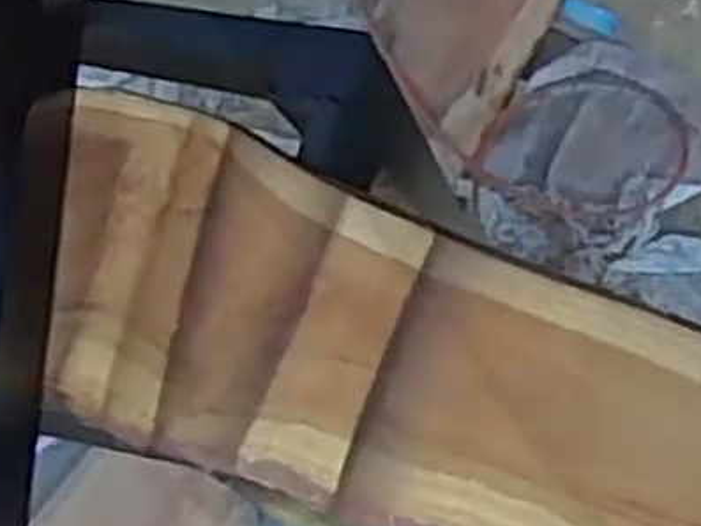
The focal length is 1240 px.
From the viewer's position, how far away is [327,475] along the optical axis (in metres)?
0.613

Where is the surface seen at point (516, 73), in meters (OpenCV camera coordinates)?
(0.204, -0.233, 1.504)

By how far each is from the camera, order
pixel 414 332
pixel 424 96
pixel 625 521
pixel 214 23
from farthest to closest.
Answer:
pixel 424 96
pixel 214 23
pixel 414 332
pixel 625 521

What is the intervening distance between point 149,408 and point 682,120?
3.257 ft

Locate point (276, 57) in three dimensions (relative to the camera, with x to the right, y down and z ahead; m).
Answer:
(-0.041, -0.117, 0.713)

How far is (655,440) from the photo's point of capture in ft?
1.929

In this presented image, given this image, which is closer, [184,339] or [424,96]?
[184,339]

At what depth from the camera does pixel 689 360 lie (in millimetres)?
599

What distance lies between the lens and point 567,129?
1.489 metres

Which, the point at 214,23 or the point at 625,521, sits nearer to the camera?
the point at 625,521

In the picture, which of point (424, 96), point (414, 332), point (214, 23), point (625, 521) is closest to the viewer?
point (625, 521)

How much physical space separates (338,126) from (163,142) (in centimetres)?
9.6

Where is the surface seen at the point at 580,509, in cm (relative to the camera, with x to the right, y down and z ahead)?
(10.8, 11.6, 58.3)

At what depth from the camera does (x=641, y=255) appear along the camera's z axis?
1423 mm

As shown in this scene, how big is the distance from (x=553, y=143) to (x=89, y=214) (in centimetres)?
89.1

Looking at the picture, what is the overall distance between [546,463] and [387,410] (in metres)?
0.083

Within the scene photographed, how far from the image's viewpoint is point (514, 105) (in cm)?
149.7

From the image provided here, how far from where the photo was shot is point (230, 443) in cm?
63.0

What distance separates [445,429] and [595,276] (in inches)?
33.63

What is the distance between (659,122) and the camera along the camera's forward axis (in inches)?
57.93

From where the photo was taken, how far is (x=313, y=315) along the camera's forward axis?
64.9cm

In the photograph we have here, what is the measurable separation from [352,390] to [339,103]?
0.172 m

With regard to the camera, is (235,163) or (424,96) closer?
(235,163)
